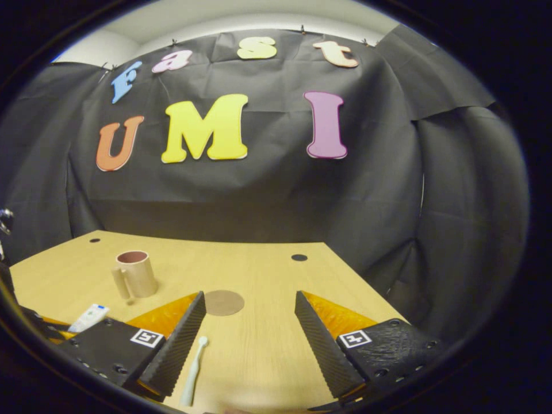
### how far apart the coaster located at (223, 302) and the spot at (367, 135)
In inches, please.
29.5in

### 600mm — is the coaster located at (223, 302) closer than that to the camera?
yep

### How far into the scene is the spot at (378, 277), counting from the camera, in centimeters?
67.4cm

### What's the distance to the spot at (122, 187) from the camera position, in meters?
0.614m

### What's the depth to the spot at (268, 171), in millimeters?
628mm

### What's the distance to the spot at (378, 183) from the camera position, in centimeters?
62.5cm

